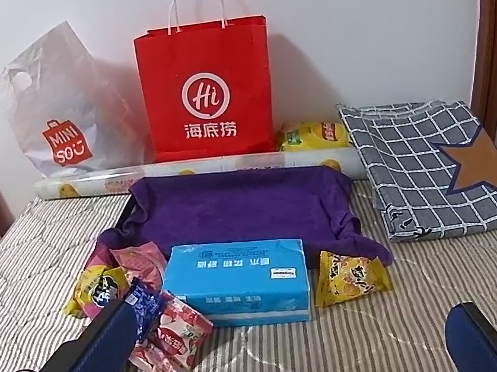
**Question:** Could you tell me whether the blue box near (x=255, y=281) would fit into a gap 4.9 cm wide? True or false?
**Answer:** false

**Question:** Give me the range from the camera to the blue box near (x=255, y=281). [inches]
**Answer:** 14.3 in

